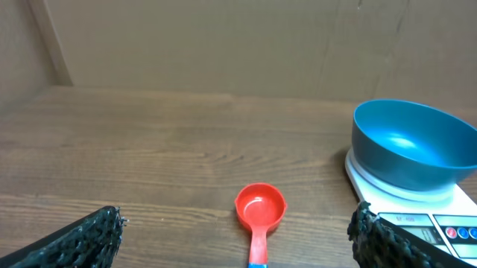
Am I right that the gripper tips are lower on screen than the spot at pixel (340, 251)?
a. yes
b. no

b

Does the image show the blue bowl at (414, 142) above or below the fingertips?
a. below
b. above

b

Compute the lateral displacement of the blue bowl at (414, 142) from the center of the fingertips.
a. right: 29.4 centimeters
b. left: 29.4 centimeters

a

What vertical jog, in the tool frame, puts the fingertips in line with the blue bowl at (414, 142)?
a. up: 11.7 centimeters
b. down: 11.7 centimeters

b

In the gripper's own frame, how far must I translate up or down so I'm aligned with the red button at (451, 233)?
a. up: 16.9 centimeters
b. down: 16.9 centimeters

b

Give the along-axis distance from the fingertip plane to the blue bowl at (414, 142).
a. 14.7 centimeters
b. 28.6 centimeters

b

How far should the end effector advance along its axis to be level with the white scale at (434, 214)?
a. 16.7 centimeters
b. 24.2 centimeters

a

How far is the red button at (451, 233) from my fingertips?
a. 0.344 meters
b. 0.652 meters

a

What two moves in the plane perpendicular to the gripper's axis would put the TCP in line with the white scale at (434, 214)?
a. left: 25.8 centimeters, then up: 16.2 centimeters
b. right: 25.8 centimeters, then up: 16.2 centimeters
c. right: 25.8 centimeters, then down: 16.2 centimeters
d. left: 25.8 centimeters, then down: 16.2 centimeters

c

